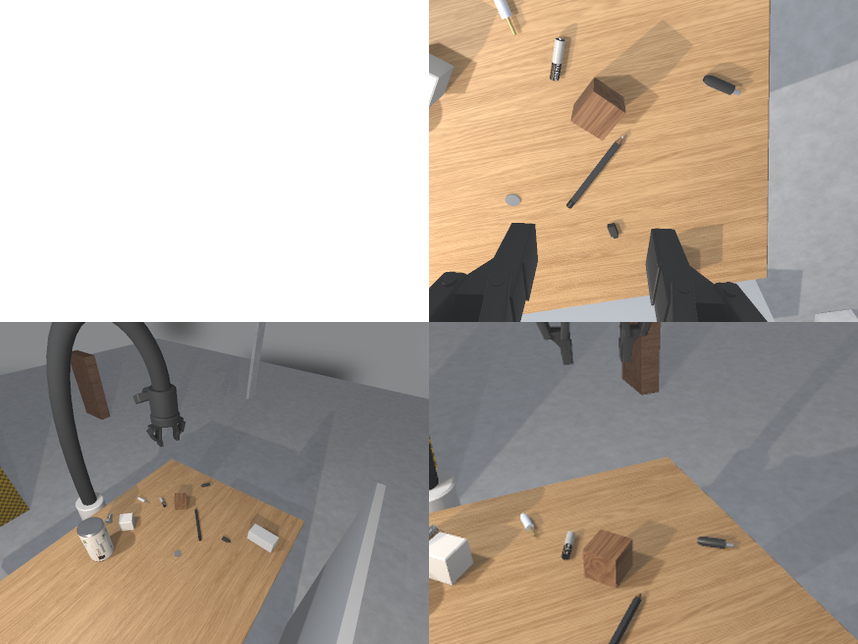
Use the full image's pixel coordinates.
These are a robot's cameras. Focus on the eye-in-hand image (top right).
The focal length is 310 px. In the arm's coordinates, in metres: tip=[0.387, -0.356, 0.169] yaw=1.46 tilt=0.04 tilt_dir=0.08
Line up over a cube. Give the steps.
Cube: at (598, 109)
Where the gripper would land: (598, 64)
Offset right in the image ≈ 0.001 m
Offset up in the image ≈ -0.034 m
Image right, in the arm's axes = (cos(yaw), sin(yaw)) = (cos(1.46), sin(1.46)) = (0.111, 0.994)
Image up, in the arm's axes = (-sin(yaw), cos(yaw)) = (-0.994, 0.111)
Move = offset right · image right + offset up · image up = 0.001 · (0.111, 0.994) + (-0.034) · (-0.994, 0.111) = (0.034, -0.003) m
New position = tip + move = (0.387, -0.356) + (0.034, -0.003) = (0.421, -0.359) m
Length of the move = √(0.034² + (-0.003)²) = 0.034 m
Lined up already (within 0.02 m)? 0.034 ≥ 0.02, so no
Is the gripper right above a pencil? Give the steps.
Pencil: at (595, 173)
Where the gripper would land: (598, 64)
Offset right in the image ≈ 0.001 m
Offset up in the image ≈ -0.142 m
Image right, in the arm's axes = (cos(yaw), sin(yaw)) = (cos(1.46), sin(1.46)) = (0.111, 0.994)
Image up, in the arm's axes = (-sin(yaw), cos(yaw)) = (-0.994, 0.111)
Move = offset right · image right + offset up · image up = 0.001 · (0.111, 0.994) + (-0.142) · (-0.994, 0.111) = (0.141, -0.015) m
New position = tip + move = (0.387, -0.356) + (0.141, -0.015) = (0.528, -0.371) m
Length of the move = √(0.141² + (-0.015)²) = 0.142 m
Lined up (within 0.02 m)? 0.142 ≥ 0.02, so no
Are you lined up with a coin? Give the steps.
Coin: at (513, 199)
Where the gripper would land: (598, 64)
Offset right in the image ≈ -0.113 m
Offset up in the image ≈ -0.198 m
Image right, in the arm's axes = (cos(yaw), sin(yaw)) = (cos(1.46), sin(1.46)) = (0.111, 0.994)
Image up, in the arm's axes = (-sin(yaw), cos(yaw)) = (-0.994, 0.111)
Move = offset right · image right + offset up · image up = -0.113 · (0.111, 0.994) + (-0.198) · (-0.994, 0.111) = (0.184, -0.134) m
New position = tip + move = (0.387, -0.356) + (0.184, -0.134) = (0.571, -0.490) m
Length of the move = √(0.184² + (-0.134)²) = 0.228 m
Lined up (within 0.02 m)? 0.228 ≥ 0.02, so no
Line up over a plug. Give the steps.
Plug: at (502, 5)
Where the gripper would land: (598, 64)
Offset right in the image ≈ -0.094 m
Offset up in the image ≈ 0.057 m
Image right, in the arm's axes = (cos(yaw), sin(yaw)) = (cos(1.46), sin(1.46)) = (0.111, 0.994)
Image up, in the arm's axes = (-sin(yaw), cos(yaw)) = (-0.994, 0.111)
Move = offset right · image right + offset up · image up = -0.094 · (0.111, 0.994) + 0.057 · (-0.994, 0.111) = (-0.067, -0.087) m
New position = tip + move = (0.387, -0.356) + (-0.067, -0.087) = (0.320, -0.443) m
Length of the move = √((-0.067)² + (-0.087)²) = 0.110 m
Lined up already (within 0.02 m)? 0.110 ≥ 0.02, so no
